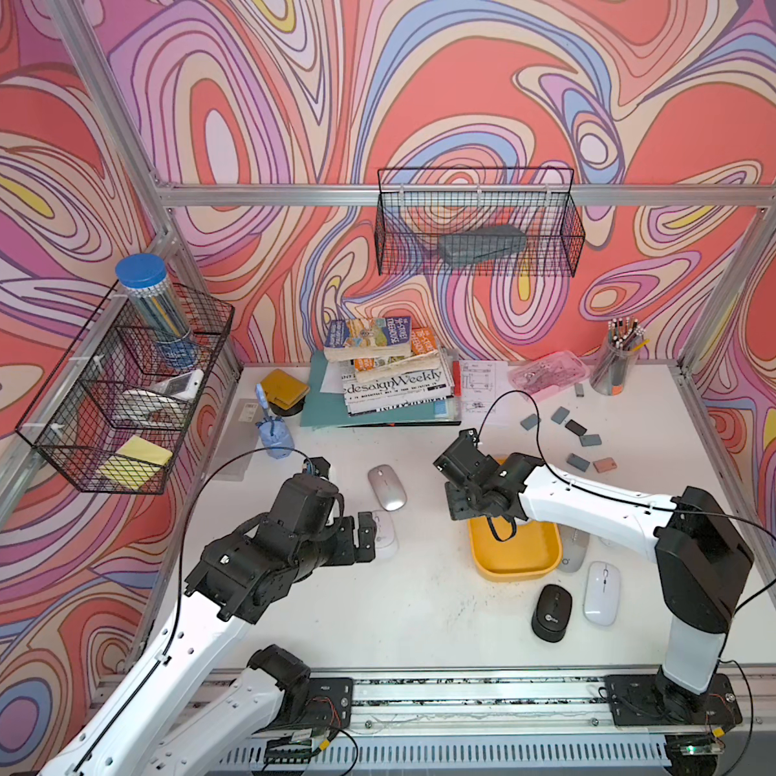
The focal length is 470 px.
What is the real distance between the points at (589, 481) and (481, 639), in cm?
40.4
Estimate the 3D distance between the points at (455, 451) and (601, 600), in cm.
41.4
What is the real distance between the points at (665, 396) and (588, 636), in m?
0.618
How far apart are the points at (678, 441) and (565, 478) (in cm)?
62.3
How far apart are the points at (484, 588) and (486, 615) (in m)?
0.046
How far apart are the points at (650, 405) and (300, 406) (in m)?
0.849
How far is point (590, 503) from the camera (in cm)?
54.6
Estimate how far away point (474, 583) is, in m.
0.869
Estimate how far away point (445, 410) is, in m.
1.101
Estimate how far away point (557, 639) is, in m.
0.802
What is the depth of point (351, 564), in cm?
63.5
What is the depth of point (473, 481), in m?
0.670
